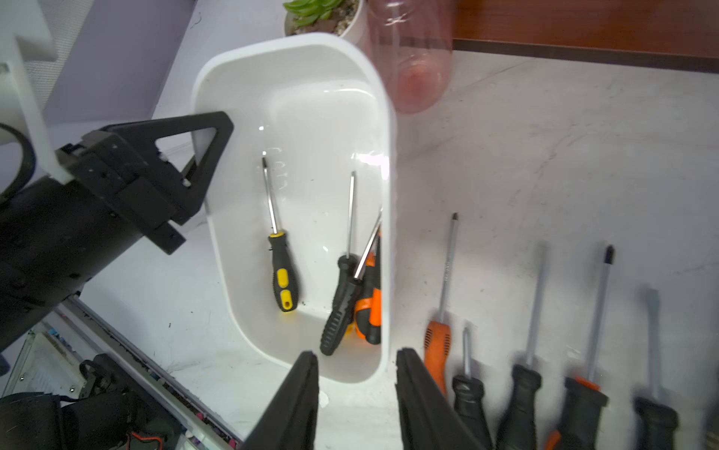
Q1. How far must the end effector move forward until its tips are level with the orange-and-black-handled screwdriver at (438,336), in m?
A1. 0.094

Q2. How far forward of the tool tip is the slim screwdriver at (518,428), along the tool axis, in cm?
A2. 4.5

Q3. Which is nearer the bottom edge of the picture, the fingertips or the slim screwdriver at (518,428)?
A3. the slim screwdriver at (518,428)

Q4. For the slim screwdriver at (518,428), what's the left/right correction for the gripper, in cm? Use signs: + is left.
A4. -12.4

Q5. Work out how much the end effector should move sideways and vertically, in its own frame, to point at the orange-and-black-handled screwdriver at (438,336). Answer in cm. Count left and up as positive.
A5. -7.1, -9.6

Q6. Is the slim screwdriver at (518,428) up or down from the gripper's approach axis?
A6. down

